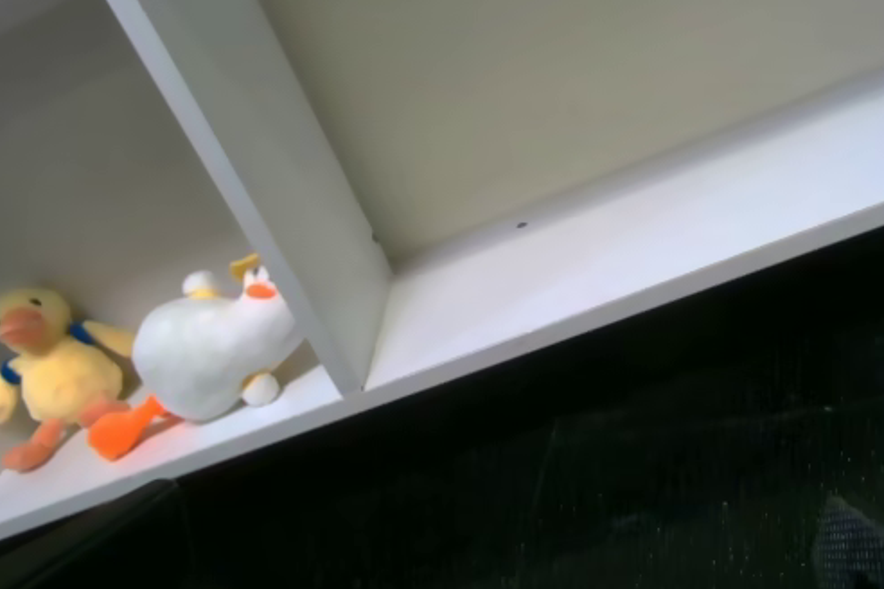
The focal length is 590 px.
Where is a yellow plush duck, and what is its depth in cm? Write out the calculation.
Pixel: (63, 374)
Edges: (54, 449), (60, 295)
Span in pixels = sqrt((60 - 54)^2 + (449 - 295)^2) = 154 px
Physical span: about 11.6 cm
Distance = focal length * physical span / span in pixels = 590 * 11.6 / 154 = 44.4 cm
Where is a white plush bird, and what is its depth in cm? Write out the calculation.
Pixel: (214, 340)
Edges: (164, 303), (206, 419)
Span in pixels = sqrt((206 - 164)^2 + (419 - 303)^2) = 123 px
Physical span: about 7.5 cm
Distance = focal length * physical span / span in pixels = 590 * 7.5 / 123 = 36.0 cm
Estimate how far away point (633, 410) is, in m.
0.359
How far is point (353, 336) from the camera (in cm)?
33.9
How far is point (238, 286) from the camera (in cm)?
38.4
